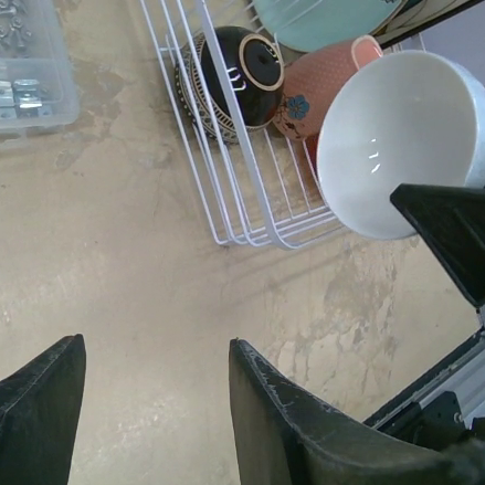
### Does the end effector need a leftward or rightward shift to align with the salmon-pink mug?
right

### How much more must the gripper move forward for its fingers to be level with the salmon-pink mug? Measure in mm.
around 362 mm

